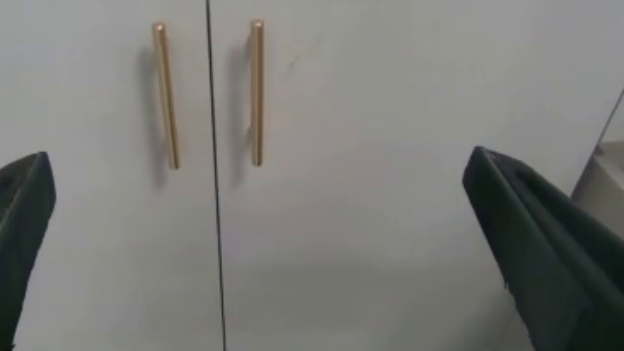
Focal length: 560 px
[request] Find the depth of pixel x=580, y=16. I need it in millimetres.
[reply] 534 millimetres.
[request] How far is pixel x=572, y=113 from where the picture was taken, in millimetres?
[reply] 611 millimetres.
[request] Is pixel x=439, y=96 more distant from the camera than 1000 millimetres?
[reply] No.
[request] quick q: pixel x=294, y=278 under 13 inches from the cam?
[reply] No.
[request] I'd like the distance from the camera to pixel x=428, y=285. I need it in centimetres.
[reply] 76.1 centimetres.
